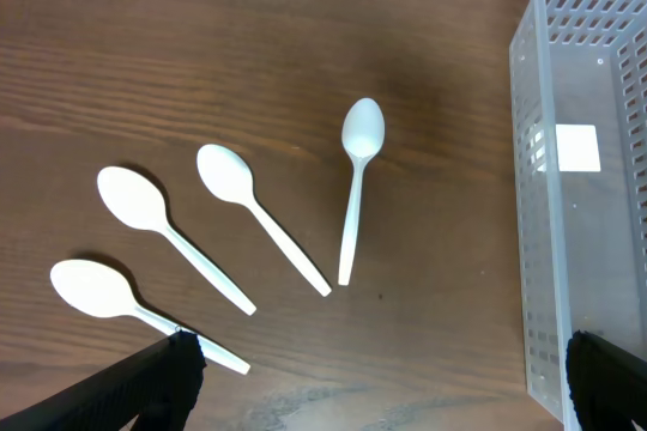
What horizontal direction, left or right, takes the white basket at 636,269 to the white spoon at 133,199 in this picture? left
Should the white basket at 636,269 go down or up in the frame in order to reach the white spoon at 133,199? up
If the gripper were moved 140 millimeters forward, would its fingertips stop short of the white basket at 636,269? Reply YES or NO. YES
